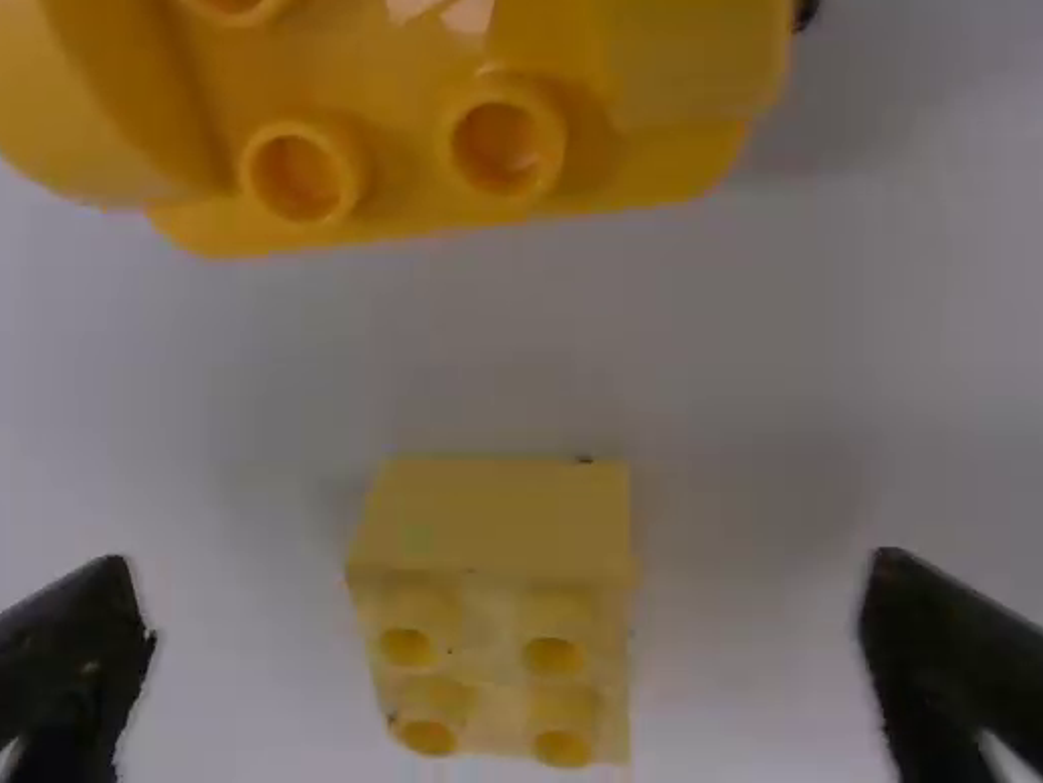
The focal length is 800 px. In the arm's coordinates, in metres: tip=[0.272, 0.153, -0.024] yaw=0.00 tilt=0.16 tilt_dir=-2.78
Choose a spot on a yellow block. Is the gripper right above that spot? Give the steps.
Yellow block: at (491, 572)
Spot straight below the gripper: (502, 598)
Error right in the image: about 0.000 m
Error up in the image: about 0.011 m
Image right, in the arm's axes = (cos(yaw), sin(yaw)) = (cos(0.00), sin(0.00)) = (1.000, 0.000)
Image up, in the arm's axes = (-sin(yaw), cos(yaw)) = (0.000, 1.000)
Move = error right * image right + error up * image up = 0.000 * (1.000, 0.000) + 0.011 * (0.000, 1.000) = (0.000, 0.011) m
Goal = tip + move = (0.272, 0.153) + (0.000, 0.011) = (0.272, 0.164) m
Length of the move = sqrt(0.000^2 + 0.011^2) = 0.011 m
Lined up (within 0.02 m)? 0.011 < 0.02, so yes
